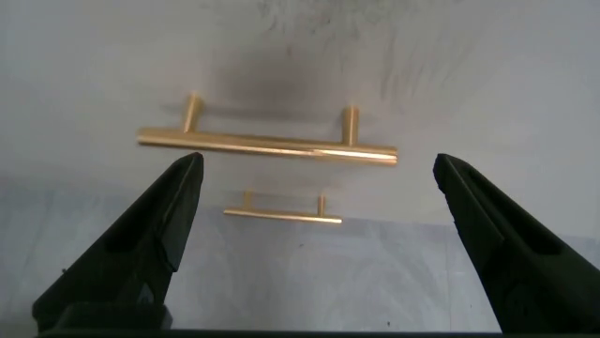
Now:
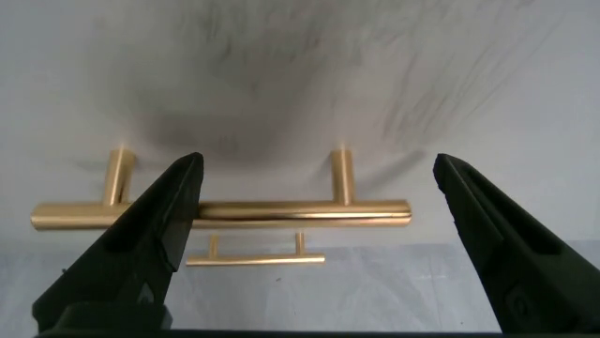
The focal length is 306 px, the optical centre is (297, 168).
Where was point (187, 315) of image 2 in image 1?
[219, 268]
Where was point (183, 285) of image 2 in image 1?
[217, 241]
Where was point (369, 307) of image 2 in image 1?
[383, 280]
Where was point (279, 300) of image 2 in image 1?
[300, 264]
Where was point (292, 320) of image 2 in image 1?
[311, 282]
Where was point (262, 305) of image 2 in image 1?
[285, 266]
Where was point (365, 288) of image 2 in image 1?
[380, 263]
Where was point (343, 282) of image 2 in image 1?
[360, 254]
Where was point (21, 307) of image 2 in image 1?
[88, 242]
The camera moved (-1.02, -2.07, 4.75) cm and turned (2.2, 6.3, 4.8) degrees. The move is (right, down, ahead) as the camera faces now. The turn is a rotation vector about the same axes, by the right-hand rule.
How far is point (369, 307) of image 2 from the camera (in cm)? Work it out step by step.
Same point in image 1: (383, 280)
Lens distortion: small
Corrected for the turn = (383, 280) rotated by (-2.2, -6.3, -4.8) degrees = (358, 284)
Disparity in y = 284 − 307 = -23 px
Pixels from centre = 284 − 168 = 116 px
Depth = (focal length × move down − pixels from centre × move ahead) ÷ disparity = (306 × (-2.07) − 116 × 4.75) ÷ (-23) = (-633.42 − 551) ÷ (-23) = -1184.42 ÷ (-23) = 51.5 cm
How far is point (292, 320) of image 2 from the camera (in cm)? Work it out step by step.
Same point in image 1: (311, 282)
Lens distortion: small
Corrected for the turn = (311, 282) rotated by (-2.2, -6.3, -4.8) degrees = (287, 295)
Disparity in y = 295 − 320 = -25 px
Pixels from centre = 295 − 168 = 127 px
Depth = (focal length × move down − pixels from centre × move ahead) ÷ disparity = (306 × (-2.07) − 127 × 4.75) ÷ (-25) = (-633.42 − 603.25) ÷ (-25) = -1236.67 ÷ (-25) = 49.5 cm
